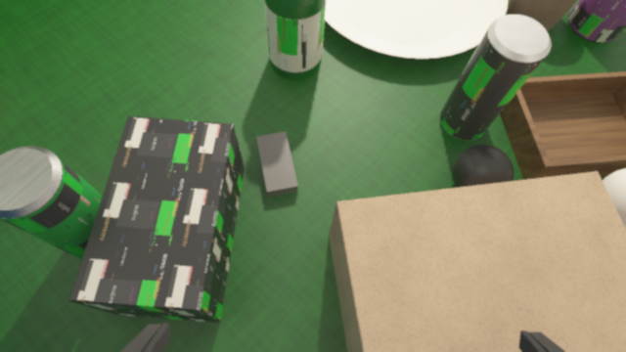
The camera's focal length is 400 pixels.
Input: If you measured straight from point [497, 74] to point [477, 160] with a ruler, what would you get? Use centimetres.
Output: 7.9 cm
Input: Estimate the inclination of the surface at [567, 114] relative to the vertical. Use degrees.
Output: 90°
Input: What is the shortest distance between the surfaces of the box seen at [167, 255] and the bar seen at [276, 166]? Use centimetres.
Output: 1.8 cm
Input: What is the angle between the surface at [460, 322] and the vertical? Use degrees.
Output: 90°
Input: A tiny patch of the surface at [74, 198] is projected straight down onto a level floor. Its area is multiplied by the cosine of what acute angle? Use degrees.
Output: 90°
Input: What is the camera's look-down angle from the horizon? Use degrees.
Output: 65°
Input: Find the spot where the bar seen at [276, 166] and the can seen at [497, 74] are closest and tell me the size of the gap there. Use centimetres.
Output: 17.4 cm
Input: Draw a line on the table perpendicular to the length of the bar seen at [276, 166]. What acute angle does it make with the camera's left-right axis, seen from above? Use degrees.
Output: 17°
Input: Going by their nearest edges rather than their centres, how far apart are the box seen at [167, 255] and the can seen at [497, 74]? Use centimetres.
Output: 22.3 cm
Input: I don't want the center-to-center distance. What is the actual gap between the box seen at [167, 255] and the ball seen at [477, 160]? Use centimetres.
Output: 21.1 cm
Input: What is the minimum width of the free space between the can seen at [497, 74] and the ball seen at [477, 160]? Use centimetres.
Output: 2.4 cm
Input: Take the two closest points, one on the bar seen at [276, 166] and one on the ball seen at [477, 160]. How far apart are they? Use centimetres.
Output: 15.5 cm
